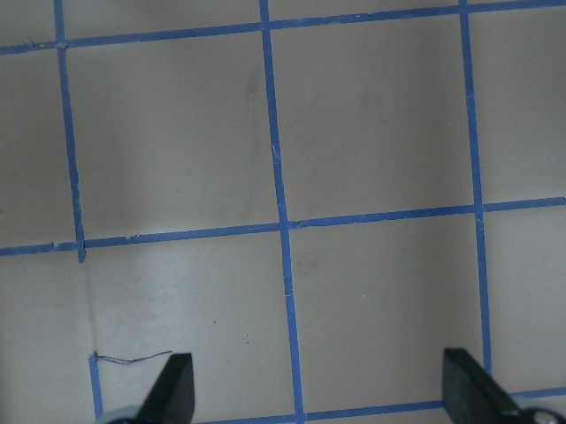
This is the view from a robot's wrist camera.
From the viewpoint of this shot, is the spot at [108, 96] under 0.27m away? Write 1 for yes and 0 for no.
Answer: 0
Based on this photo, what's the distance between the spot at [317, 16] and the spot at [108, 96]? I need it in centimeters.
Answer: 26.6cm
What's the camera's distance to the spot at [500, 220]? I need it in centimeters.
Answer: 50.1cm
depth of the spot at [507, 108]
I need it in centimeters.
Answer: 49.4cm
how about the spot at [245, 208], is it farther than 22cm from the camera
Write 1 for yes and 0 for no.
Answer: 1
